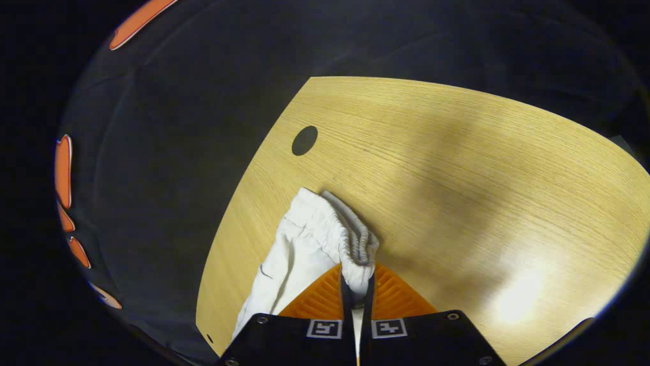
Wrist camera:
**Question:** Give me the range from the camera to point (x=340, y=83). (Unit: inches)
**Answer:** Close to 14.2 inches.

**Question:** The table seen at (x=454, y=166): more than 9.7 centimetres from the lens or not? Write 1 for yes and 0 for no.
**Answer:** 1

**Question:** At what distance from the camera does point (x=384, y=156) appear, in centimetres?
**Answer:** Roughly 22.6 centimetres.

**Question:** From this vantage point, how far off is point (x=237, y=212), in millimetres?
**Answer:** Point (x=237, y=212) sits about 420 millimetres away.

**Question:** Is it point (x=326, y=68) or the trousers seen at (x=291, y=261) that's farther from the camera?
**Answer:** Point (x=326, y=68) is the more distant one.

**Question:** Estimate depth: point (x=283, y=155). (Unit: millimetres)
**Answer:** Point (x=283, y=155) sits about 376 millimetres away.

